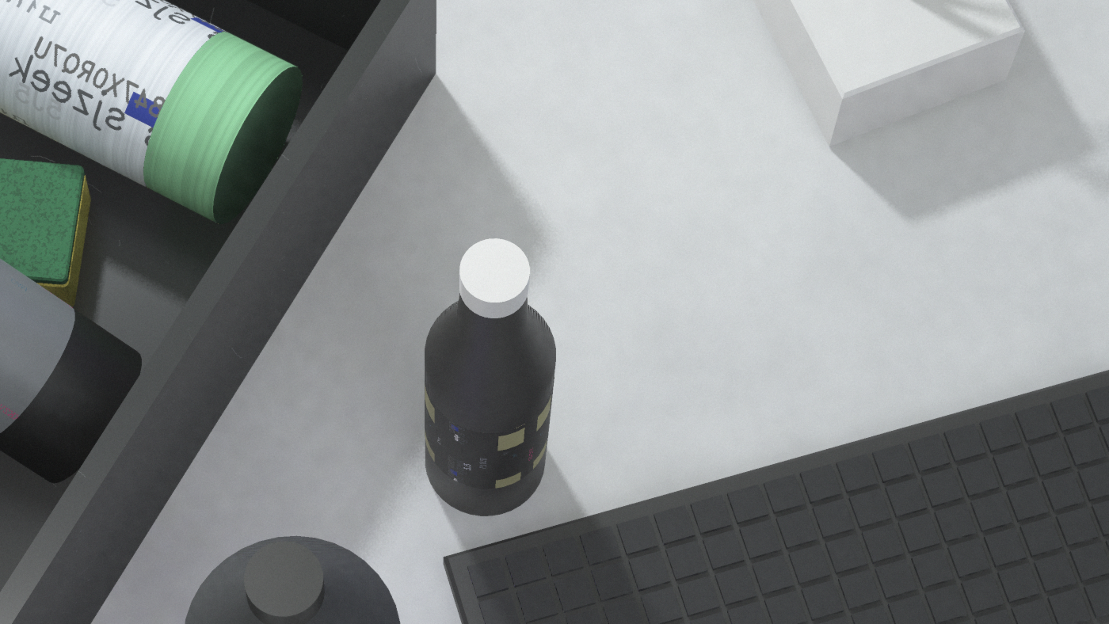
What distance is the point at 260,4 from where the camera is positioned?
1.570m

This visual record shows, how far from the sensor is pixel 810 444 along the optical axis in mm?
1491

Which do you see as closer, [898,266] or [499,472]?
[499,472]

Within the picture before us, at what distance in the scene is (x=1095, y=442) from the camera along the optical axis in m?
1.479

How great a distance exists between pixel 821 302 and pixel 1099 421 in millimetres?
152

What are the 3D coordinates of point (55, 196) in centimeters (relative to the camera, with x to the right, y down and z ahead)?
(-24.9, -5.7, 148.5)

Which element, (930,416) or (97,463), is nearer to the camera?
(97,463)

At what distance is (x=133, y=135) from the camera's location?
146.2 cm

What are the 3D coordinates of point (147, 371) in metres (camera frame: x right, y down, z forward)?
(-0.186, 0.027, 1.363)

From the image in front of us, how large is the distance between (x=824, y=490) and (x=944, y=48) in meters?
0.238

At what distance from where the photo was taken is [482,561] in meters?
1.445

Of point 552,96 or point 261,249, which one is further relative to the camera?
point 552,96

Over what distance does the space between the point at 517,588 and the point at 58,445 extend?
9.07 inches

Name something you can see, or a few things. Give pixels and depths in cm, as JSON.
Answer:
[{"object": "bottle", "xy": [489, 386], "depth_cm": 132.8}]

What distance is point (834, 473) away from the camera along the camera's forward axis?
4.824 ft

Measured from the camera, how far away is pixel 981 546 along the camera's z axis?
4.774ft

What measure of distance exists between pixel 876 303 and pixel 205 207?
344mm

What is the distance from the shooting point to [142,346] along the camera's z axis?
1494mm
